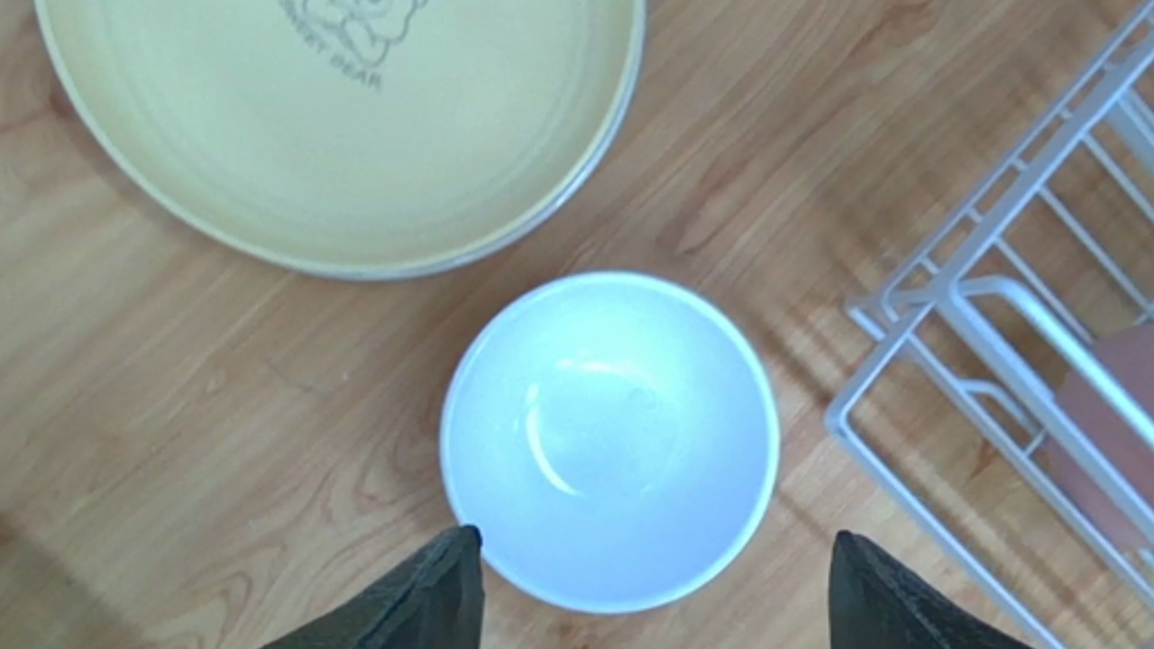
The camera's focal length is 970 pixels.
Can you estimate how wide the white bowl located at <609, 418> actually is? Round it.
0.12 m

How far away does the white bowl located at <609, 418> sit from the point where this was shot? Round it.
0.38 m

